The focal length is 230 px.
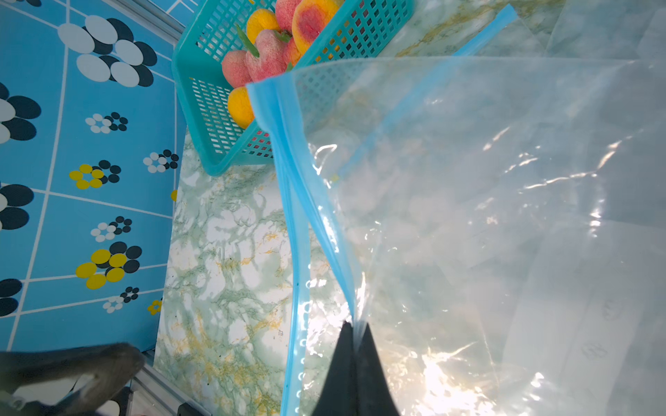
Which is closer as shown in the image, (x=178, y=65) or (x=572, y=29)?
(x=572, y=29)

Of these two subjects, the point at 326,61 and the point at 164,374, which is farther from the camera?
the point at 164,374

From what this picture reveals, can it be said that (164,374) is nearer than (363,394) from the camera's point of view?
No

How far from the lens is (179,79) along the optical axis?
371 mm

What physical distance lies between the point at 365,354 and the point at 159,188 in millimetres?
667

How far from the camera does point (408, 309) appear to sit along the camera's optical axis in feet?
0.822

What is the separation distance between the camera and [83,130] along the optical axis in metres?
0.452

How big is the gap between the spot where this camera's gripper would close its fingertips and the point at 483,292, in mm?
185

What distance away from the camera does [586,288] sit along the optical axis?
7.38 inches

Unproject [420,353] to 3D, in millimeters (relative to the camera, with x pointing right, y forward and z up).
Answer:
(77, 240, -144)

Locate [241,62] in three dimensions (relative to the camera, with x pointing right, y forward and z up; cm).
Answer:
(-17.6, 39.0, 22.2)

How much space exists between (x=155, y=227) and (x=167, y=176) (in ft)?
0.389

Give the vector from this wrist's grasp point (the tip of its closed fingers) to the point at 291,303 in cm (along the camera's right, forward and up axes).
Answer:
(-7.9, 23.6, -8.3)

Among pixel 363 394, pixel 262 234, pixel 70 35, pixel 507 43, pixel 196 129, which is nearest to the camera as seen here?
pixel 363 394

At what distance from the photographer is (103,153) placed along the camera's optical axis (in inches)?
18.70

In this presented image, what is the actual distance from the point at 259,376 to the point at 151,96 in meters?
0.606

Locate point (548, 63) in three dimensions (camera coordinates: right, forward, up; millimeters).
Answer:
(195, 224, 126)

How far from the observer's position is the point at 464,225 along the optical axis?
0.772ft

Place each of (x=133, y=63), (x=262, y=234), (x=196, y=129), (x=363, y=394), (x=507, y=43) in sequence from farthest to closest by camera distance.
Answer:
(x=133, y=63)
(x=262, y=234)
(x=196, y=129)
(x=507, y=43)
(x=363, y=394)

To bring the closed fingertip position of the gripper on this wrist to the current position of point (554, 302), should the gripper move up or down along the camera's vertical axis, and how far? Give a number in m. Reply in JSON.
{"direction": "down", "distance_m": 0.028}

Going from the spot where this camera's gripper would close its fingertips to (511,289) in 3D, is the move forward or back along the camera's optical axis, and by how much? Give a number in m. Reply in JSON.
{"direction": "forward", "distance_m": 0.118}

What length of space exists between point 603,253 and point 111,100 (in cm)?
79.3

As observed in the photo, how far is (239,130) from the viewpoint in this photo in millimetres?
384

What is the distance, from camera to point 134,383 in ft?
1.665

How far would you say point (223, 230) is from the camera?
1.404ft

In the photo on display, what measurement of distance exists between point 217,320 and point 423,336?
1.145 feet

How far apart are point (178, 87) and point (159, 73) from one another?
285mm
